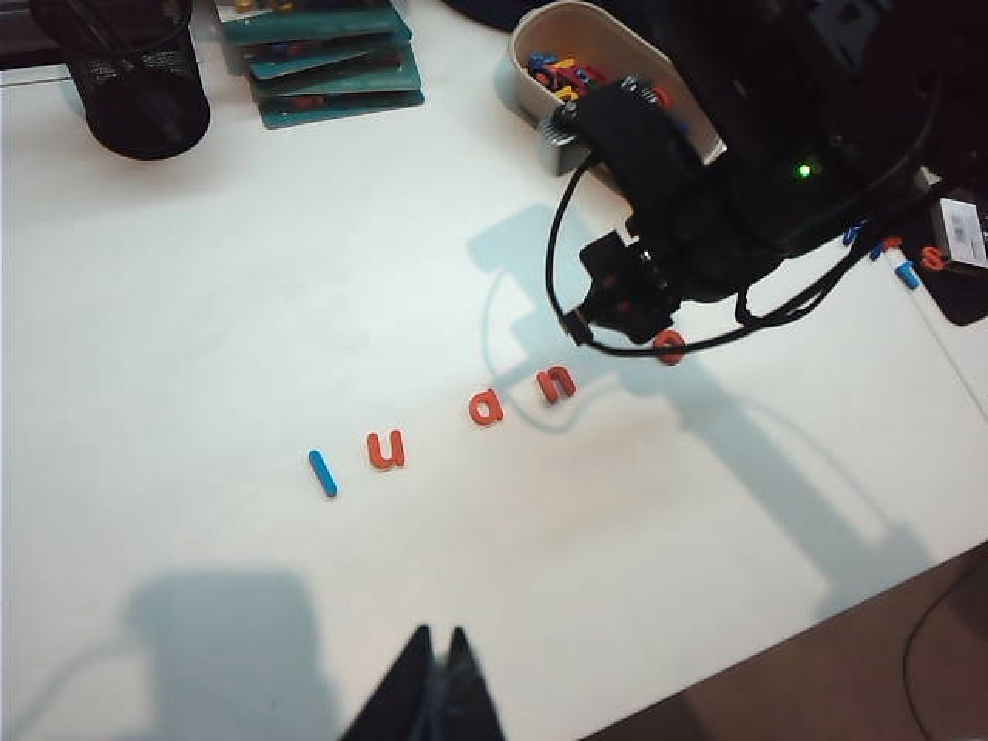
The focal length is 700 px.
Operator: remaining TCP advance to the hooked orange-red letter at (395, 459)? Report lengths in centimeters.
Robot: 30.6 cm
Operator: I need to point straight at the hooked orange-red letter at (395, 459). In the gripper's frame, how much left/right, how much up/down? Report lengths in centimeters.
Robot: 6.6 cm to the left, then 19.1 cm down
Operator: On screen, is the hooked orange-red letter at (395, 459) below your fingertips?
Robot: no
